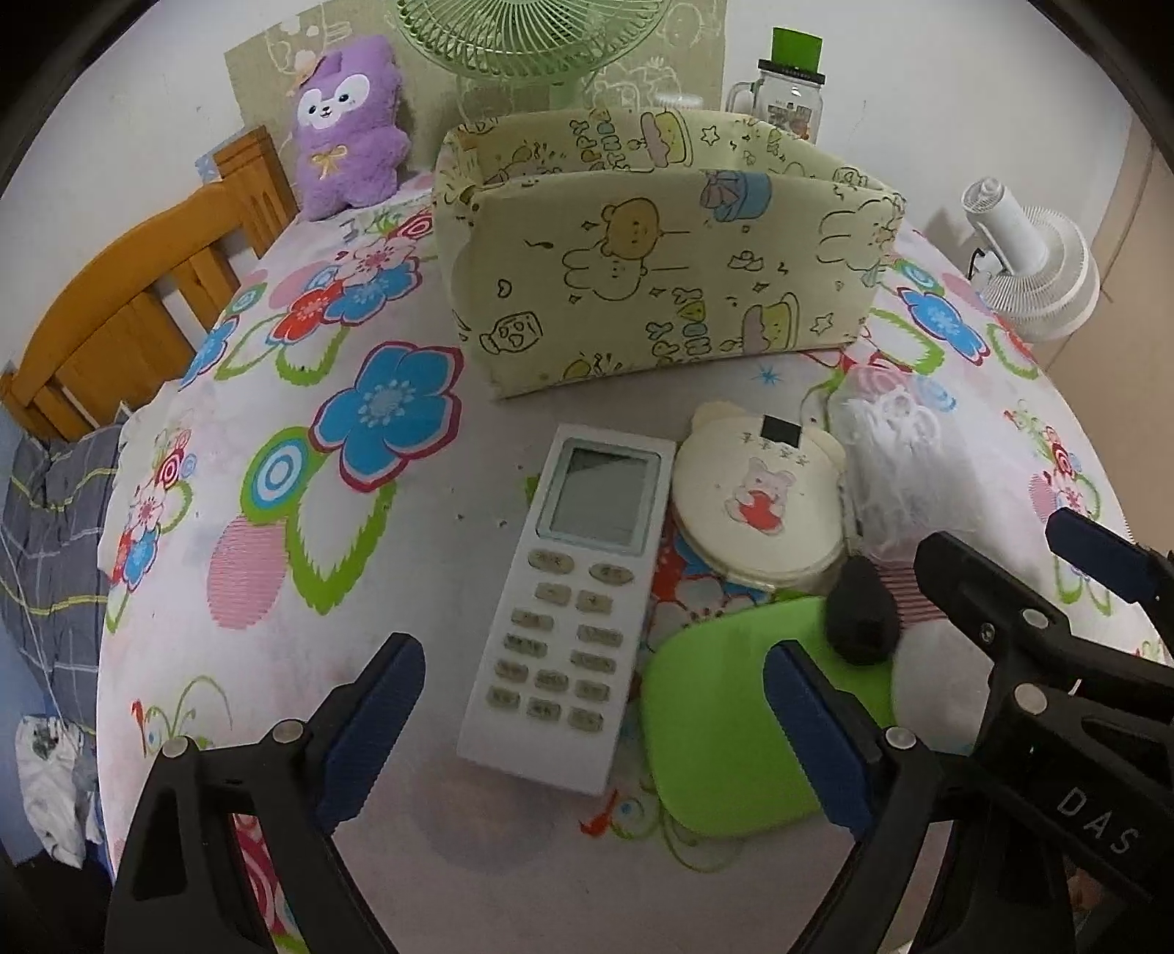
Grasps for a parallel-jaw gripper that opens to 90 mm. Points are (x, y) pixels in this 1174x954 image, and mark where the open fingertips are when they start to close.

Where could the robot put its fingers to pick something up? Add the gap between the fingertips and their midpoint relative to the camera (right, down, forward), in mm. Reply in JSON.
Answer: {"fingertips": [[486, 575], [678, 617]], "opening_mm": 66, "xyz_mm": [-4, 28, 148]}

